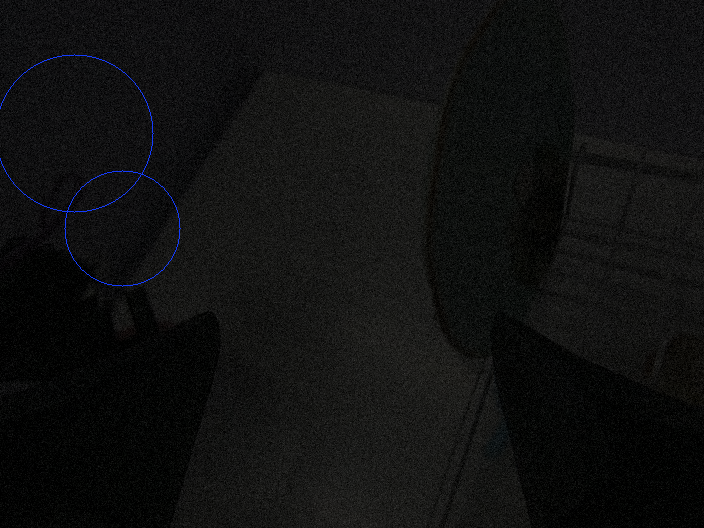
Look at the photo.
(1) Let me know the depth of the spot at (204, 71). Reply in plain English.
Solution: That's 0.834 m.
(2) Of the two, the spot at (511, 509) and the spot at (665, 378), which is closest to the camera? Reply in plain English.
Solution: The spot at (665, 378) is the nearer one.
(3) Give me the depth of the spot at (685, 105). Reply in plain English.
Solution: Somewhere near 0.486 m.
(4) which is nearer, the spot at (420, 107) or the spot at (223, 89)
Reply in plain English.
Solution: It's the spot at (420, 107).
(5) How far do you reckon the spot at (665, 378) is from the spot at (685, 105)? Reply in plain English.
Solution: About 0.292 m, straight-line.
